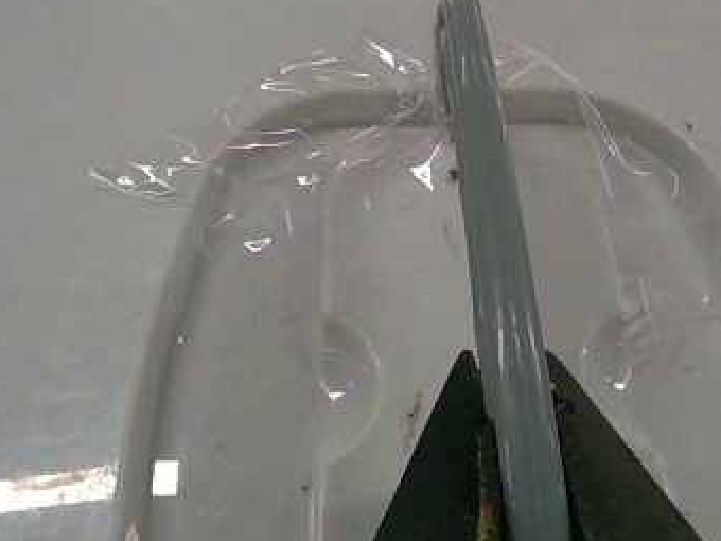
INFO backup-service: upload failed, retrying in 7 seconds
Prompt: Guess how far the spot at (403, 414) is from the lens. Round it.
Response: 13cm

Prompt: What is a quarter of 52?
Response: A quarter of 52 is 13.

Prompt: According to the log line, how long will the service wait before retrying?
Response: The service will wait 7 seconds before retrying.

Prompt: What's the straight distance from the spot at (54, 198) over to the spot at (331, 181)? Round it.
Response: 5cm

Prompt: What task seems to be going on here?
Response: The gripper seems to be handling a long grey object over a surface with clear plastic film on it.

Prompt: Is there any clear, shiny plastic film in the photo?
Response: Yes, there is clear, shiny plastic film in the photo.

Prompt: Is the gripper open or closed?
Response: Closed on a grey object

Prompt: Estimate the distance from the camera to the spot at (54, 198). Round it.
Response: 15cm

